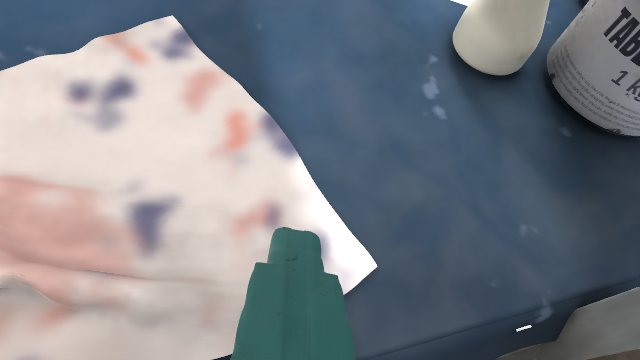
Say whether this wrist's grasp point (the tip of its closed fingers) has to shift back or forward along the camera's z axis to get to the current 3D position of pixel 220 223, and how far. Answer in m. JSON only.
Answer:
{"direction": "forward", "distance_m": 0.051}

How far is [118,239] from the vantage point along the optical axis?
24.5 centimetres

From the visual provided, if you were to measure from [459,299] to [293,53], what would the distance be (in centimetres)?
21.7

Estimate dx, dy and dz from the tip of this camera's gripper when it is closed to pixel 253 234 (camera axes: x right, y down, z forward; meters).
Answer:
(-0.027, -0.002, 0.054)

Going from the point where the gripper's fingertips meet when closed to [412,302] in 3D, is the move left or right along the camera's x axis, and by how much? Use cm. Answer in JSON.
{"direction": "right", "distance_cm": 6.8}

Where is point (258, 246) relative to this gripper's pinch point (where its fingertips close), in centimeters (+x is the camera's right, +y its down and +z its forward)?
(-2.3, 0.5, 5.2)

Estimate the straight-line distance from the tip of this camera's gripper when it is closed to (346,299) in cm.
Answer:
6.8

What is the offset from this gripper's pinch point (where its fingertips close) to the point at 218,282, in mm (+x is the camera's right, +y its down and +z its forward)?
(-43, 22, 36)

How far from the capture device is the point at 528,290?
0.911 ft

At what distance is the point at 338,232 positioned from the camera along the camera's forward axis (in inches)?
10.78

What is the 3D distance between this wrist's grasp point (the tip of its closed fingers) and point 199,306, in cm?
6.0

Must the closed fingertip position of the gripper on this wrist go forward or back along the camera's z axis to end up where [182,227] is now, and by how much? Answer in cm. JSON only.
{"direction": "forward", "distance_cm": 4.5}

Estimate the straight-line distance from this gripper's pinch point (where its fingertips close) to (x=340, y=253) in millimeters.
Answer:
68

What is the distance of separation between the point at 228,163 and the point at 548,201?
8.95 inches

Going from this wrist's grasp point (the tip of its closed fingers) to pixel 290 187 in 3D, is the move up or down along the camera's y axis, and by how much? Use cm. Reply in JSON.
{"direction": "up", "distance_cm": 2.9}

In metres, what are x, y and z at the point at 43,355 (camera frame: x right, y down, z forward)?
(-0.136, 0.086, 0.216)

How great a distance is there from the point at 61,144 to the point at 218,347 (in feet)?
0.526

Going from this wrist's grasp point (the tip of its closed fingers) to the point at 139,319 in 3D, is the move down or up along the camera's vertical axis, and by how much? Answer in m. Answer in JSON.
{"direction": "down", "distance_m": 0.037}

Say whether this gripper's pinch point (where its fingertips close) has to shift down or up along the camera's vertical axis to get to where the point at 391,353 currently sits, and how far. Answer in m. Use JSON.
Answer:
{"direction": "down", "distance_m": 0.063}

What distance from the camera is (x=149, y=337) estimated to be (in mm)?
226
